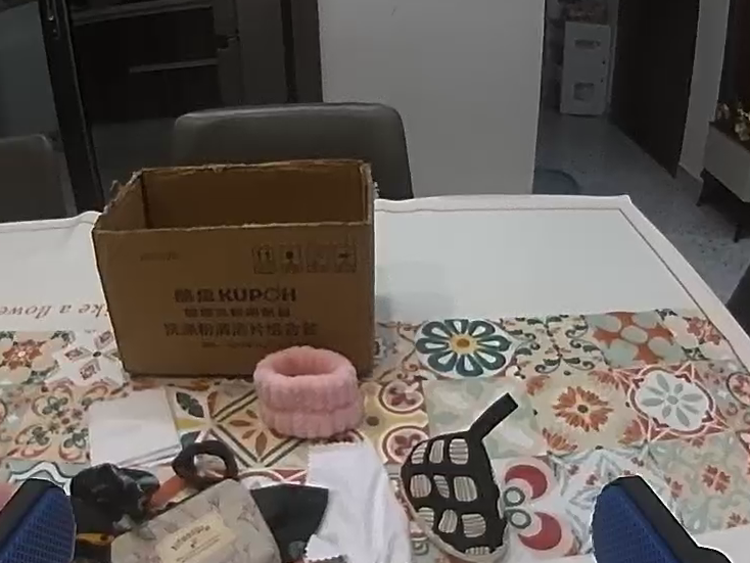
(1) Is the arm more likely to bump nearby things while moving the grey pouch than while moving the plain brown cardboard box at (219, 265)? Return JSON.
Solution: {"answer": "no"}
(2) When sorting by increasing size, is it an error if the plain brown cardboard box at (219, 265) comes earlier than the grey pouch? Return JSON.
Solution: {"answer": "yes"}
(3) To find the grey pouch in a copy of this photo rotated 180 degrees, should you look on the right or left? Return JSON.
Solution: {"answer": "right"}
